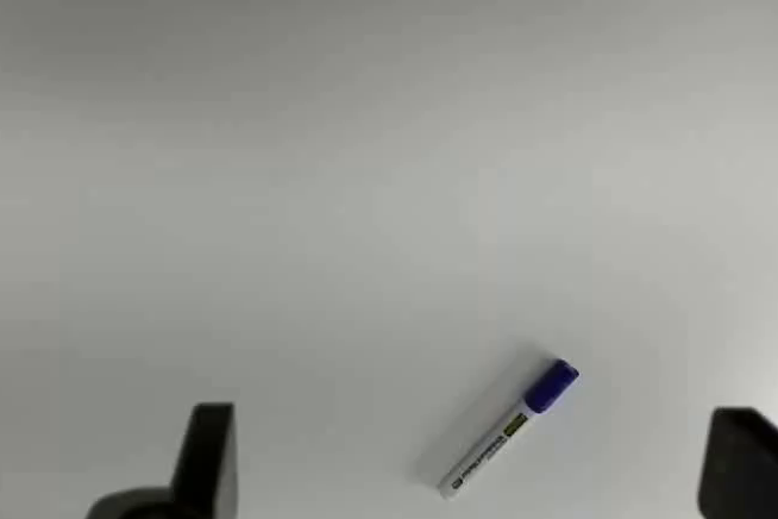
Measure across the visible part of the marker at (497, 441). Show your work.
True size ≈ 13.1 cm
Edge pixels: (444, 497), (570, 365)
Size in the image = √((570 − 444)² + (497 − 365)²) = 182 px
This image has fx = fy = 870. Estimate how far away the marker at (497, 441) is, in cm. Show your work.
Distance from the camera = focal length × true size ÷ size in the image = 870 × 13.1 ÷ 182 = 62.6 cm
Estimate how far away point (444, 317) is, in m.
0.564
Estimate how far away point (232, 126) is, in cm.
48.2
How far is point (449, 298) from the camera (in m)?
0.557
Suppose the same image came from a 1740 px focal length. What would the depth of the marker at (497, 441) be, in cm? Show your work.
Distance from the camera = focal length × true size ÷ size in the image = 1740 × 13.1 ÷ 182 = 125.2 cm
